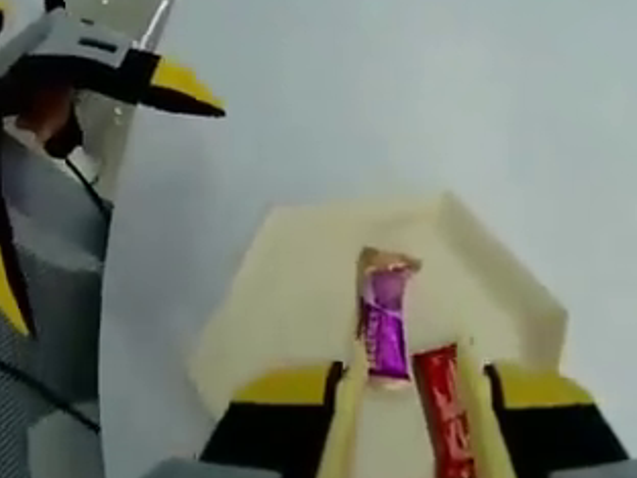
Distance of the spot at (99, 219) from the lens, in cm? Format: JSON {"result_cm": 32.7}
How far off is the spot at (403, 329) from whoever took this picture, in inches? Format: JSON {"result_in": 9.7}
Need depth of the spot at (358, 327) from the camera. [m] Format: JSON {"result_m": 0.256}
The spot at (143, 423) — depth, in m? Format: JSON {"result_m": 0.255}
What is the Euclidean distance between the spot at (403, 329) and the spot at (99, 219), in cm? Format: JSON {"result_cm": 25.5}
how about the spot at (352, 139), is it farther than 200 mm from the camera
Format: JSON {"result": true}
